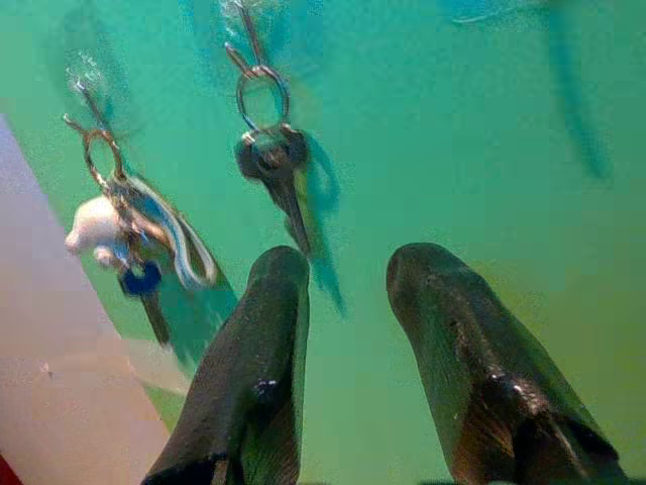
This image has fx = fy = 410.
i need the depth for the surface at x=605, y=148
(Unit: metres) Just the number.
0.106
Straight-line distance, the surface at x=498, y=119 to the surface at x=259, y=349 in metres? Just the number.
0.093
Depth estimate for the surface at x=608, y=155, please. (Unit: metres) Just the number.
0.107
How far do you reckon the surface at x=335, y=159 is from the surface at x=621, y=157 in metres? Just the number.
0.082
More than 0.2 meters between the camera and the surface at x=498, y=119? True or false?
false
